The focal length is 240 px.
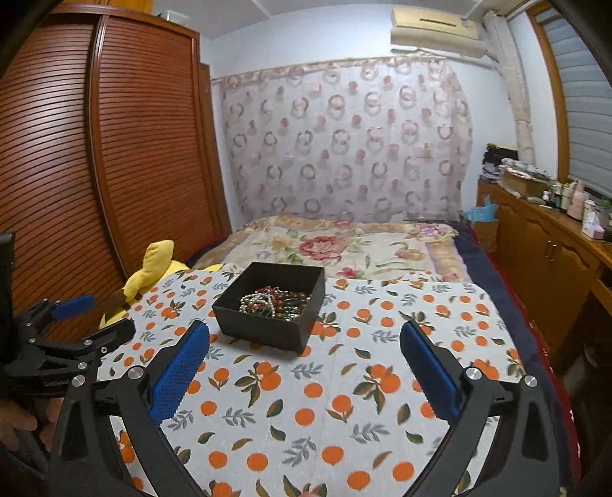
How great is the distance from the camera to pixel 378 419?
0.629 feet

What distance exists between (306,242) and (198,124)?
94.6 centimetres

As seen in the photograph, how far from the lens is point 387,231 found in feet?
4.328

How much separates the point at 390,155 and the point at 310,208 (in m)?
0.897

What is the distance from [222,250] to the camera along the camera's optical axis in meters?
1.176

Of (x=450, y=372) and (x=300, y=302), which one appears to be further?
(x=300, y=302)

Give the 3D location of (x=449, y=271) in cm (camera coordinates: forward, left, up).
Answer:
(85.7, -60.7, -5.5)

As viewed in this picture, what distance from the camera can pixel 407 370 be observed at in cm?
24.0

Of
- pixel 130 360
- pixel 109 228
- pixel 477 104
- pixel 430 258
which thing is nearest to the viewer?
pixel 130 360

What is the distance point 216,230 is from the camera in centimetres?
140.4

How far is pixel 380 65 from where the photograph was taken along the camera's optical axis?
1443 millimetres

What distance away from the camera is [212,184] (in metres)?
1.301

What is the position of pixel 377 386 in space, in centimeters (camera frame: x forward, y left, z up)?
(22.9, -8.2, -14.5)

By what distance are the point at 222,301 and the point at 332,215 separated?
196.6cm

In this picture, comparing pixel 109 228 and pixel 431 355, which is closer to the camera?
pixel 431 355

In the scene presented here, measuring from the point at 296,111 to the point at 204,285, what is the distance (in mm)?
1937

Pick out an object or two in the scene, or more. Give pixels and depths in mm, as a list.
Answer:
- jewelry (274, 302): 350 mm
- box (264, 329): 284 mm

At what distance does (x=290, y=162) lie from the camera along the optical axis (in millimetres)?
2055
